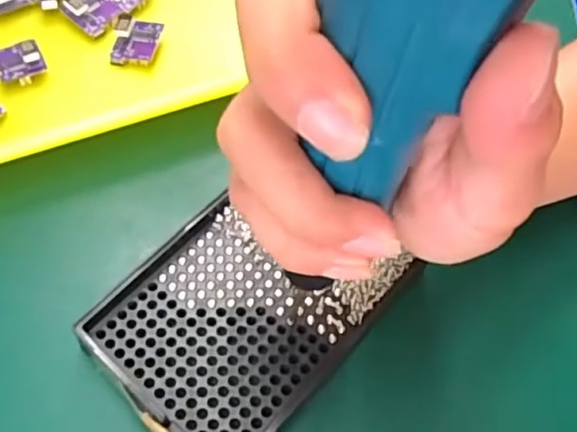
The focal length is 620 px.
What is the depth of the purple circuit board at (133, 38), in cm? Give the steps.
Endpoints: (131, 17), (121, 66)
Physical size: about 2.8 cm
Size in pixels = sqrt((131 - 121)^2 + (66 - 17)^2) = 50 px
Depth = focal length * physical size / size in pixels = 620 * 2.8 / 50 = 34.7 cm
